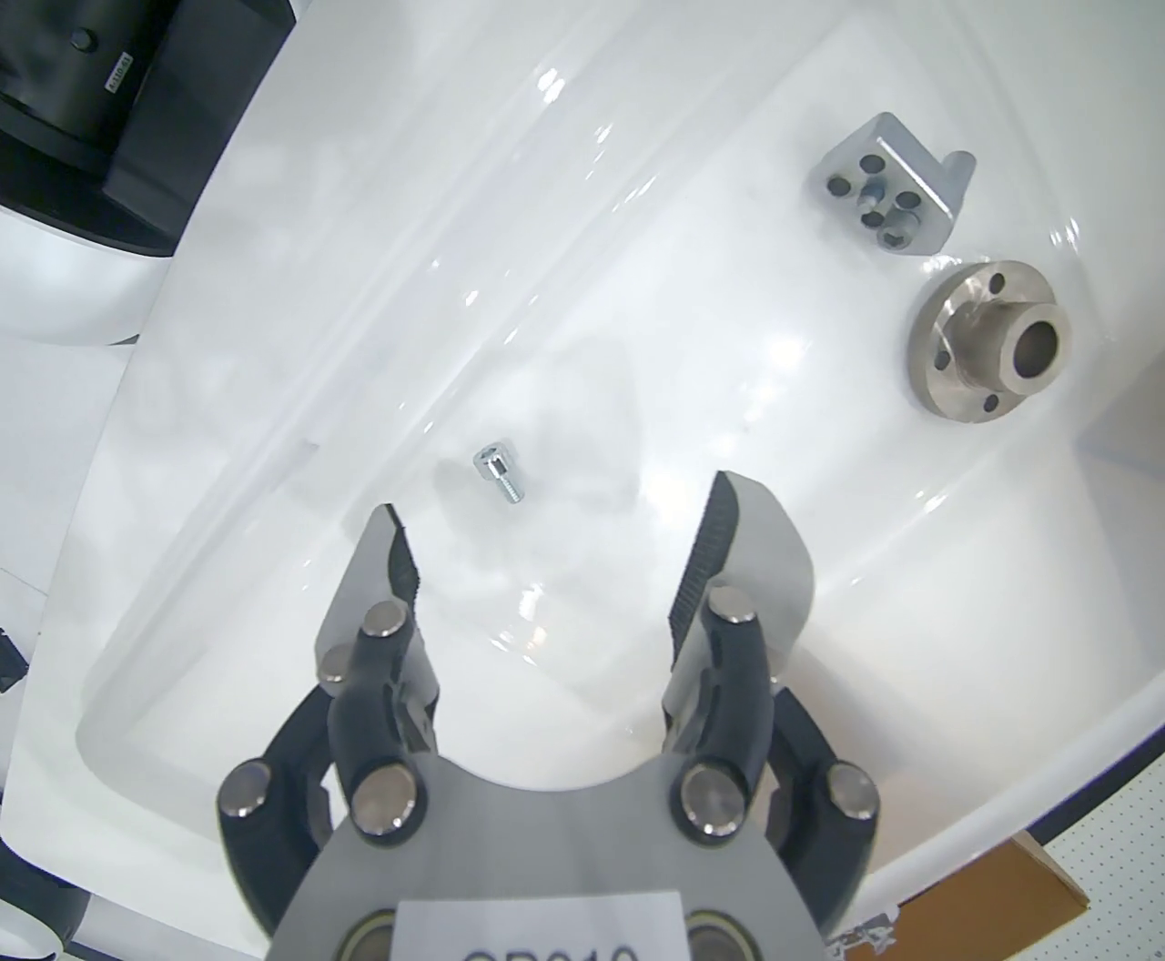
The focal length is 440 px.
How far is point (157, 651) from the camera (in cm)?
18.5
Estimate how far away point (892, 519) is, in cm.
18.1
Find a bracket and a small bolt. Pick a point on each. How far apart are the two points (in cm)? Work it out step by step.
Bracket: pixel (887, 195), depth ≈ 11.6 cm
Small bolt: pixel (501, 472), depth ≈ 16.0 cm
Gap across the image ≈ 14.2 cm
Depth gap = 16.0 - 11.6 = 4.4 cm
Straight-line distance = sqrt(gap across the image^2 + depth gap^2) = sqrt(14.2^2 + 4.4^2) = 14.9 cm
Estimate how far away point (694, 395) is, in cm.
15.7
